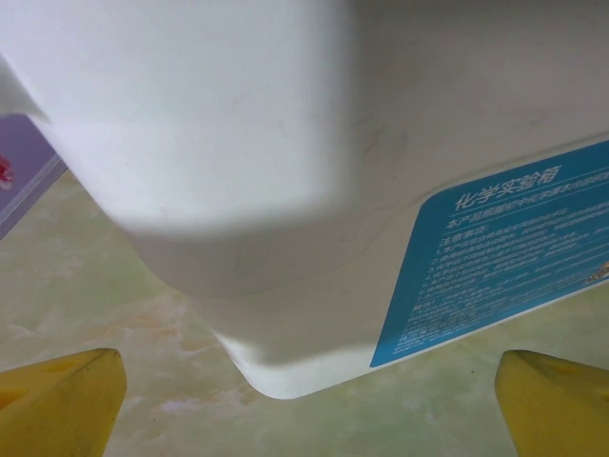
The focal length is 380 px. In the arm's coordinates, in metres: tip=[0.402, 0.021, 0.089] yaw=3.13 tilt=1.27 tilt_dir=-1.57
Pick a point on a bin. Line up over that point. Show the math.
Bin: pixel (285, 190)
Spot straight below the gripper: (308, 345)
Offset right in the image ≈ -0.002 m
Offset up in the image ≈ 0.003 m
Image right, in the arm's axes = (cos(yaw), sin(yaw)) = (cos(3.13), sin(3.13)) = (-1.000, 0.012)
Image up, in the arm's axes = (-sin(yaw), cos(yaw)) = (-0.012, -1.000)
Move = offset right × image right + offset up × image up = -0.002 × (-1.000, 0.012) + 0.003 × (-0.012, -1.000) = (0.002, -0.003) m
Goal = tip + move = (0.402, 0.021) + (0.002, -0.003) = (0.404, 0.018) m
Length of the move = √(0.002² + (-0.003)²) = 0.004 m
Lined up to begin with (within 0.02 m)? 0.004 < 0.02, so yes
